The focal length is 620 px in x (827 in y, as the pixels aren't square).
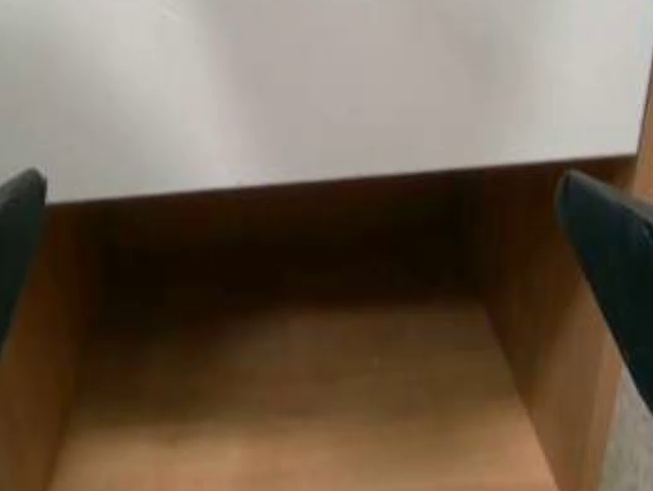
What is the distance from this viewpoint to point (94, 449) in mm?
470

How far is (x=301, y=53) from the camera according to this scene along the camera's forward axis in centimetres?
27.1

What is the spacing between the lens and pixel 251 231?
25.45 inches

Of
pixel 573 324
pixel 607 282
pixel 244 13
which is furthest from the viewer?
pixel 573 324

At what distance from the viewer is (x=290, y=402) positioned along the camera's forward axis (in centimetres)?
50.4

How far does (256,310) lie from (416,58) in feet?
1.090

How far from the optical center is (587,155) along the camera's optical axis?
0.312 m

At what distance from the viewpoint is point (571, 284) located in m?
0.413

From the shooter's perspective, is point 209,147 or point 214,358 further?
point 214,358

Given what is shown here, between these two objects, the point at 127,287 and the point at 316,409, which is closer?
the point at 316,409

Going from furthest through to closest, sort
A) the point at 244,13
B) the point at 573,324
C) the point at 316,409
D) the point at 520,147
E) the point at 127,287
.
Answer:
the point at 127,287, the point at 316,409, the point at 573,324, the point at 520,147, the point at 244,13

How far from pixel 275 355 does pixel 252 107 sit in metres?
0.286

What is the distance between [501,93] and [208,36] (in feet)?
0.442

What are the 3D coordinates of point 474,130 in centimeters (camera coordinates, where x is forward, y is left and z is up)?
(29.8, -6.8, 4.1)

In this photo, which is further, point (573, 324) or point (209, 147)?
point (573, 324)

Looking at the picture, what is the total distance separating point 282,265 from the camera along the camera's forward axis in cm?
61.8

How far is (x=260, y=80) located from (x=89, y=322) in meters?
0.349

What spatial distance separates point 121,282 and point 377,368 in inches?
10.23

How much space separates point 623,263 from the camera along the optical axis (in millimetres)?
110

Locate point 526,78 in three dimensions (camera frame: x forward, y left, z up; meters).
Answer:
(0.291, -0.090, 0.058)

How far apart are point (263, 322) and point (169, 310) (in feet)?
0.296

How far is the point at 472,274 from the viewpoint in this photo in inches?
23.63

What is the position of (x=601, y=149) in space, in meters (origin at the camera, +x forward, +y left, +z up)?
(0.312, -0.130, 0.035)
